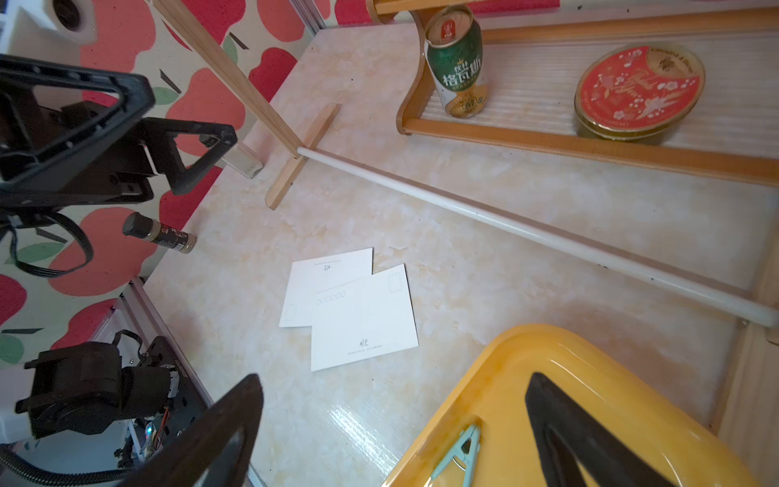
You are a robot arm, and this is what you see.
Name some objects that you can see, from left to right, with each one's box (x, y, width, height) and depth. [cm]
1. small black bottle: [123, 212, 73, 42], 47.5 cm
2. wooden frame stand: [265, 103, 75, 107], 51.1 cm
3. white postcard: [279, 248, 94, 79], 40.6 cm
4. white postcard: [311, 264, 107, 107], 34.0 cm
5. yellow plastic tray: [383, 325, 375, 162], 25.7 cm
6. green beverage can: [425, 5, 62, 113], 29.9 cm
7. red oval tin: [575, 44, 130, 96], 27.3 cm

